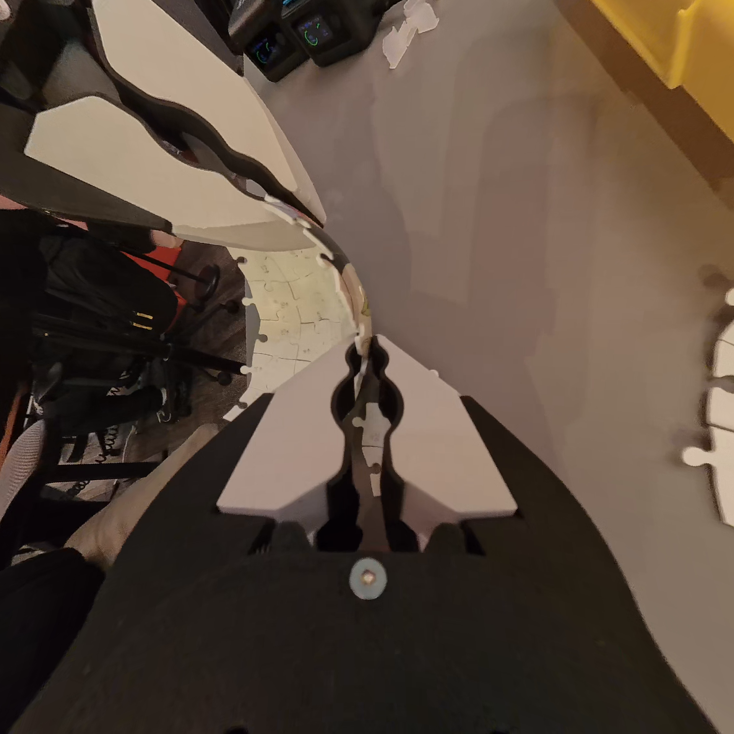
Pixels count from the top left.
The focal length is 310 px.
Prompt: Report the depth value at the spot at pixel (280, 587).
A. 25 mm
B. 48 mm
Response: B

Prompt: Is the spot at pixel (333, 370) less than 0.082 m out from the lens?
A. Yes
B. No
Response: B

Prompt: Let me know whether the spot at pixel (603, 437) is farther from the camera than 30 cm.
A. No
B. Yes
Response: A

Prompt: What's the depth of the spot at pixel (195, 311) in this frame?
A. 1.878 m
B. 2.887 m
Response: A

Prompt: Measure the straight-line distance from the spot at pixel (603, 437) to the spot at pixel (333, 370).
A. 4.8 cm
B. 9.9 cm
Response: B

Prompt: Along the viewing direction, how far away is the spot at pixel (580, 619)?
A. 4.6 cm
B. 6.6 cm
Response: A

